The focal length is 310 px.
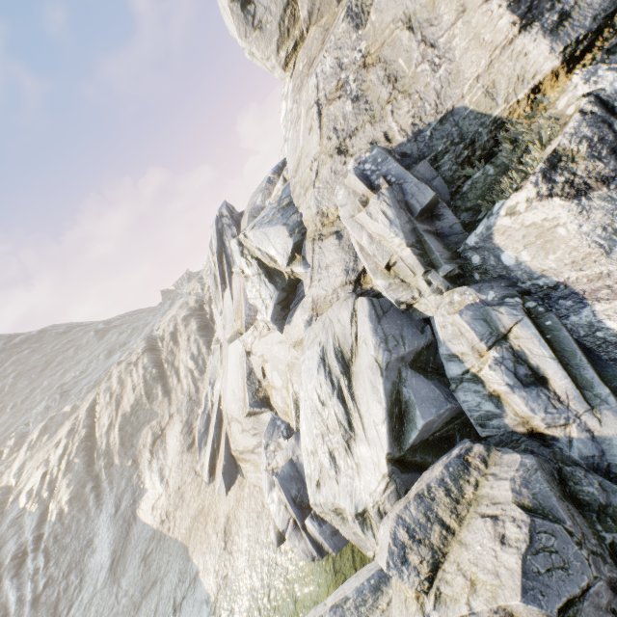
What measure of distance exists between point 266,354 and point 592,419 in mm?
11434

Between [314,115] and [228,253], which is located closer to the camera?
[314,115]

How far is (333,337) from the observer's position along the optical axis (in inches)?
379

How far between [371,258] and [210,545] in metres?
15.5

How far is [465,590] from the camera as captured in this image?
4242mm

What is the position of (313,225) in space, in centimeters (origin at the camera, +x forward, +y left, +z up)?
(1131, -19, 306)

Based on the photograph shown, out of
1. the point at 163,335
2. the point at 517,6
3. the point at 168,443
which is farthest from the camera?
the point at 163,335

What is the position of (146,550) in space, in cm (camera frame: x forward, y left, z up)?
(1797, 946, -1412)

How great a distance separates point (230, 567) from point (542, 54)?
18562 mm

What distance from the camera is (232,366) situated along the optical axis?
17234 mm

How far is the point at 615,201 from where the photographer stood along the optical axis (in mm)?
4875

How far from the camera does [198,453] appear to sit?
794 inches

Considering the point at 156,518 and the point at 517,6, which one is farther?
the point at 156,518

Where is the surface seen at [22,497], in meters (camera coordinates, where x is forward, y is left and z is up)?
(29.41, 27.25, -18.06)

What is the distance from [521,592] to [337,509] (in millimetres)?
5369

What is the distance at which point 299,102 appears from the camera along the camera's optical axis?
13031 mm

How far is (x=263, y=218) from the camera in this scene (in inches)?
546

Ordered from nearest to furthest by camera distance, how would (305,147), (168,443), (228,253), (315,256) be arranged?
(315,256), (305,147), (228,253), (168,443)

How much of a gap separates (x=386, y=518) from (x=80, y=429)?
127 feet

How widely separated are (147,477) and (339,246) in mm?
23234

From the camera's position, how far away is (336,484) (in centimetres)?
784

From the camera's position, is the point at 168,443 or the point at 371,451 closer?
the point at 371,451

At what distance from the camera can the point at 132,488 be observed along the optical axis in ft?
75.0
